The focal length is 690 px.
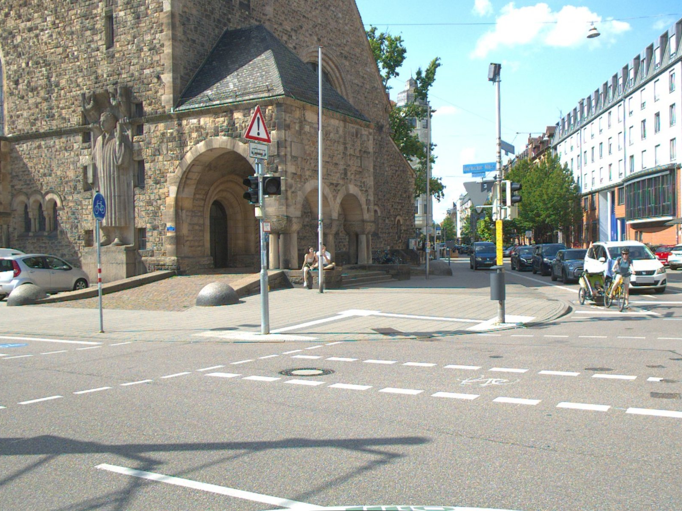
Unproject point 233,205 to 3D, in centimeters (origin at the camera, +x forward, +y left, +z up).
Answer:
(3214, 499, 219)

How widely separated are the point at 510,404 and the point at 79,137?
2789cm

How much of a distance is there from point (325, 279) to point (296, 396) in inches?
656

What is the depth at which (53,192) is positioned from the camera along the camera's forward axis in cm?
3173

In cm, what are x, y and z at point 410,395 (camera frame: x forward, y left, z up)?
(771, -78, -150)

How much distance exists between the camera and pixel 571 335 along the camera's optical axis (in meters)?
13.1

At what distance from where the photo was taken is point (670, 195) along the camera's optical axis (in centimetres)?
6077

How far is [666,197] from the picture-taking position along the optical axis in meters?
57.3

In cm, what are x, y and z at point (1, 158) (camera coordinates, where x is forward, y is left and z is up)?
(3277, 1588, 433)

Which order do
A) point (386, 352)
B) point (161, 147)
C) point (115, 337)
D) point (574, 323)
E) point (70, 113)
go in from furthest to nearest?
point (70, 113), point (161, 147), point (574, 323), point (115, 337), point (386, 352)

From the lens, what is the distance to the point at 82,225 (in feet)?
101

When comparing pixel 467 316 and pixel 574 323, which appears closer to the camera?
pixel 574 323

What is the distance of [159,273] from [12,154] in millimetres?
11599

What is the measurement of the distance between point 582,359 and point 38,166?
94.5ft

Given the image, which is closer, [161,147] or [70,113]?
[161,147]

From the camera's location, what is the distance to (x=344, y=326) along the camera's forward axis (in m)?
15.1

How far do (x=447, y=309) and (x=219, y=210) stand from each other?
16.6 meters

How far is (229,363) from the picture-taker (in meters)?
10.3

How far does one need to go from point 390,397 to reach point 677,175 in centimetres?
5632

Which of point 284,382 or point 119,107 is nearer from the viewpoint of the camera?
point 284,382

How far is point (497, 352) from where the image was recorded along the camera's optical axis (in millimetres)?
10967

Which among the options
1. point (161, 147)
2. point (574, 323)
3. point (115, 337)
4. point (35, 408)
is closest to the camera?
point (35, 408)

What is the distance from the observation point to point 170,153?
28.1m
